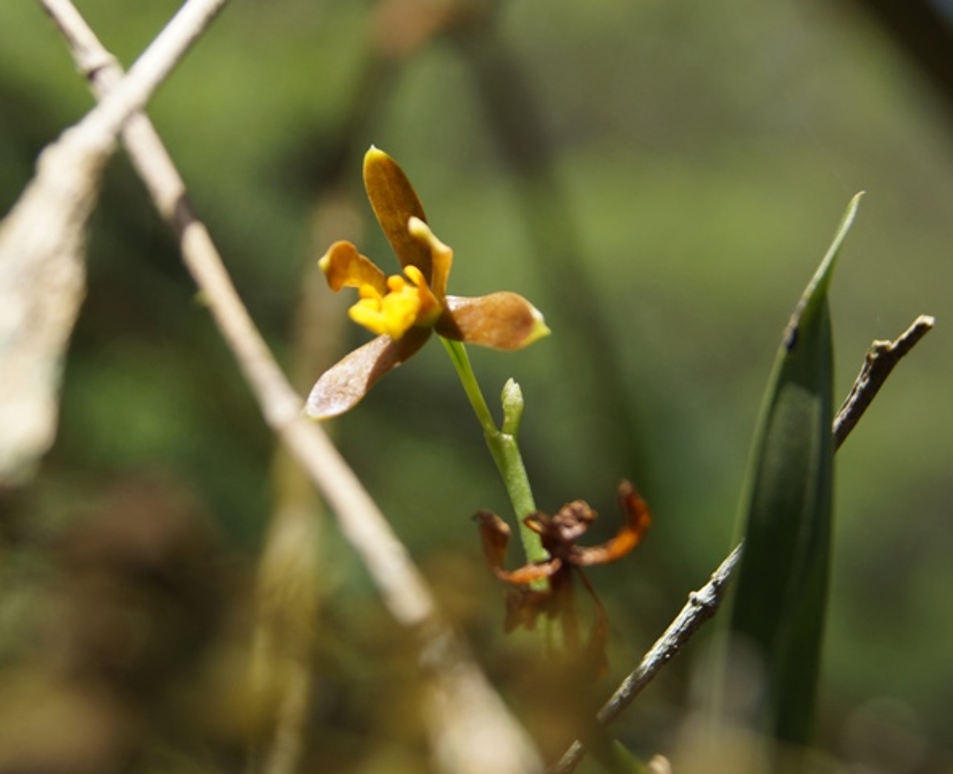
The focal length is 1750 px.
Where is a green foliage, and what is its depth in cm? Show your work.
Position in the image: (789, 520)
Edges: (774, 732), (857, 200)
Size in pixels = sqrt((857 - 774)^2 + (732 - 200)^2) = 538 px
Physical size ≈ 4.9 cm
Depth = focal length * physical size / size in pixels = 1750 * 4.9 / 538 = 15.9 cm
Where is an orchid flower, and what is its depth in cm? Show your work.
Position in the image: (408, 295)
Edges: (350, 408), (402, 170)
Size in pixels = sqrt((402 - 350)^2 + (408 - 170)^2) = 244 px
Physical size ≈ 2.5 cm
Depth = focal length * physical size / size in pixels = 1750 * 2.5 / 244 = 17.9 cm
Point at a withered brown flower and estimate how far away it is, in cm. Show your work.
Position in the image: (563, 565)
Edges: (503, 624), (637, 494)
Size in pixels = sqrt((637 - 503)^2 + (624 - 494)^2) = 187 px
Physical size ≈ 1.9 cm
Depth = focal length * physical size / size in pixels = 1750 * 1.9 / 187 = 17.8 cm
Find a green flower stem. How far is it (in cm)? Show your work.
Position in the image: (502, 447)
Edges: (460, 344), (544, 586)
Size in pixels = sqrt((544 - 460)^2 + (586 - 344)^2) = 256 px
Physical size ≈ 2.6 cm
Depth = focal length * physical size / size in pixels = 1750 * 2.6 / 256 = 17.8 cm
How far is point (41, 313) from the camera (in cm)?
16.8
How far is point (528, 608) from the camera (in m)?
0.17
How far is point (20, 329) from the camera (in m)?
0.17
